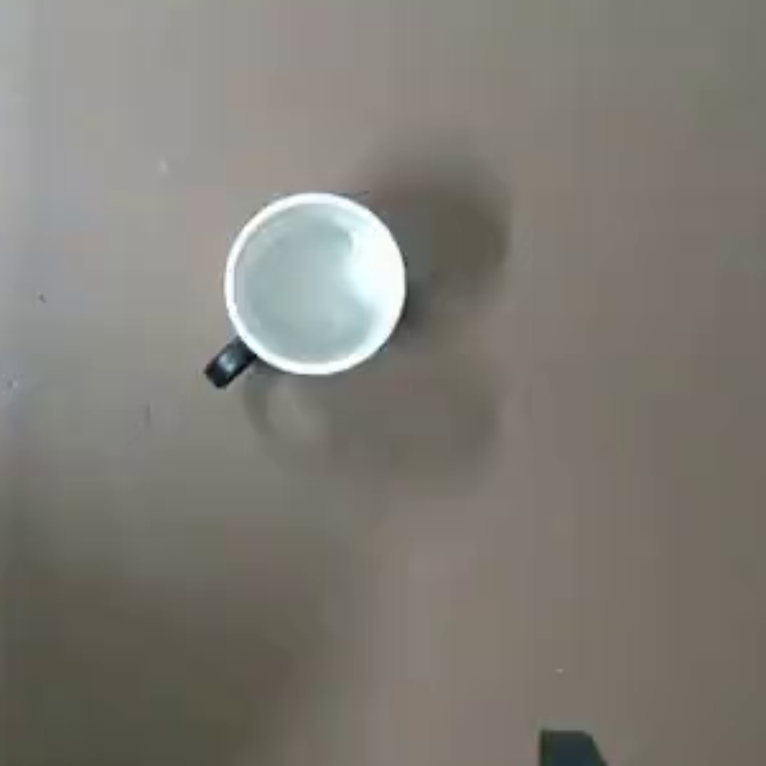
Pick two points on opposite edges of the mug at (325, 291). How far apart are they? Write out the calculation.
Real span ≈ 9.7 cm
Edges: (225, 291), (405, 291)
Span in pixels = 405 - 225 = 180 px
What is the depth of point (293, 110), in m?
0.597
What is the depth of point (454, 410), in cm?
61.2
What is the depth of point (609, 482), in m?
0.617
